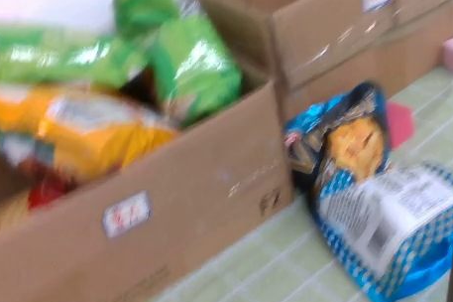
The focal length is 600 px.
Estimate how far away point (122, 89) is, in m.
0.51
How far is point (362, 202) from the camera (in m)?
0.52
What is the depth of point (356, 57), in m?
0.63
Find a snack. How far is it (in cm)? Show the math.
Location: (69, 135)
Endpoints: (51, 176), (66, 87)
Size in the image = √((66 - 51)² + (176 - 87)²) = 90 px
Real size ≈ 6.7 cm
Distance from the camera = focal length × real size / size in the image = 600 × 6.7 / 90 = 44.7 cm
